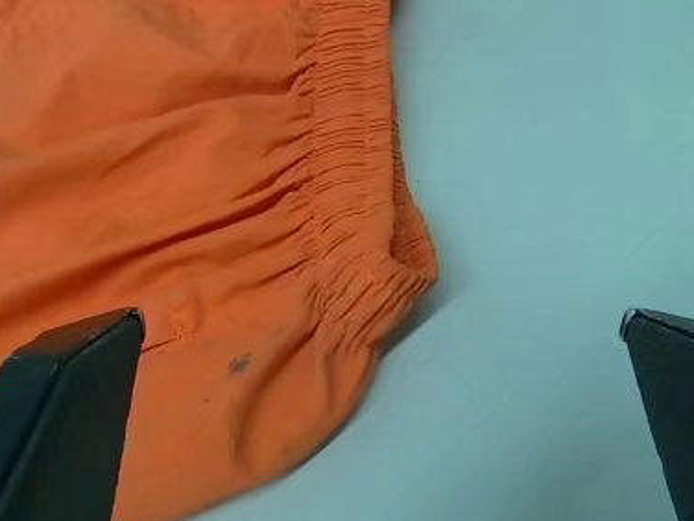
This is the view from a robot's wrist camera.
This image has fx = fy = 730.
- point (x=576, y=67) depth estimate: 246 millimetres
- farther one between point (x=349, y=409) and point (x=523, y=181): Point (x=523, y=181)
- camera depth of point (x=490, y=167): 234 millimetres
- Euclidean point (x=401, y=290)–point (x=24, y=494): 136 millimetres
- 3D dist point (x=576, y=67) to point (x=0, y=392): 221 millimetres
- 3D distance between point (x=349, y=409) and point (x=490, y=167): 92 millimetres
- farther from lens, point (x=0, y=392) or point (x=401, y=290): Point (x=401, y=290)
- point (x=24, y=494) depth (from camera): 62 millimetres
